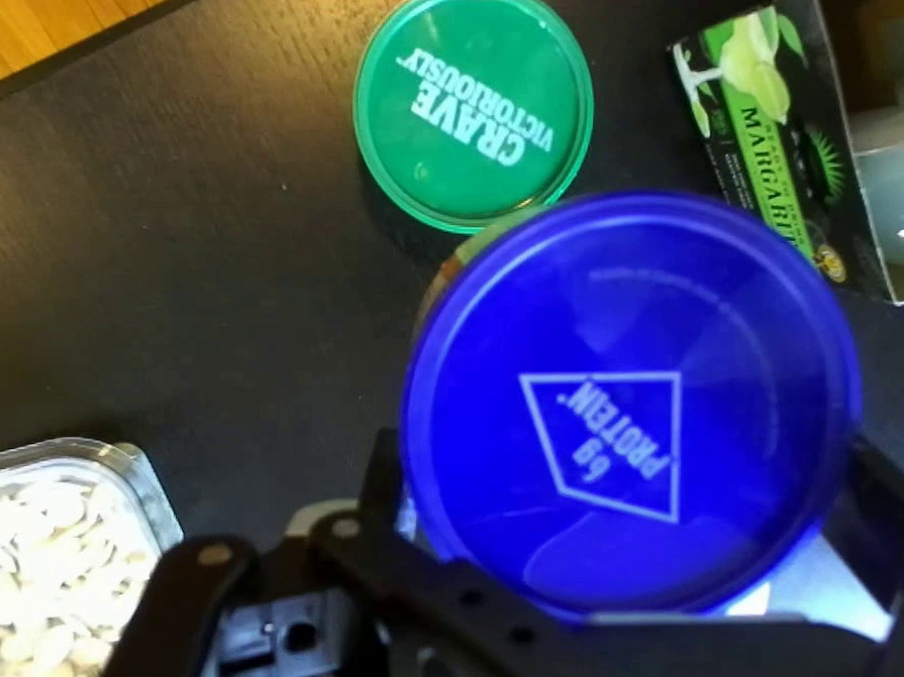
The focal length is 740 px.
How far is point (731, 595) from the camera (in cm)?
14.5
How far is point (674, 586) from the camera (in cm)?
14.7
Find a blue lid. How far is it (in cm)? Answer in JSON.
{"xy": [634, 389], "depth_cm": 14.3}
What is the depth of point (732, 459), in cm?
14.6
